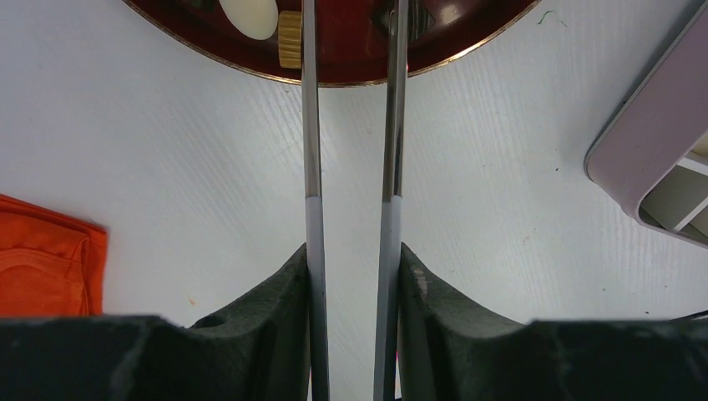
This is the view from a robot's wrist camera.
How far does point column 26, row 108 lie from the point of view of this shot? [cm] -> Approximately 23 cm
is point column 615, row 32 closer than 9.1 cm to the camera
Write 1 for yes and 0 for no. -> 0
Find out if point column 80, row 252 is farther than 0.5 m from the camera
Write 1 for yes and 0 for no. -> 0
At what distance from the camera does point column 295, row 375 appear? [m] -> Approximately 0.10 m
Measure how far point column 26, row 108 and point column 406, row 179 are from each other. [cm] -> Approximately 25 cm
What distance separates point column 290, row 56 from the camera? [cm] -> Approximately 19 cm
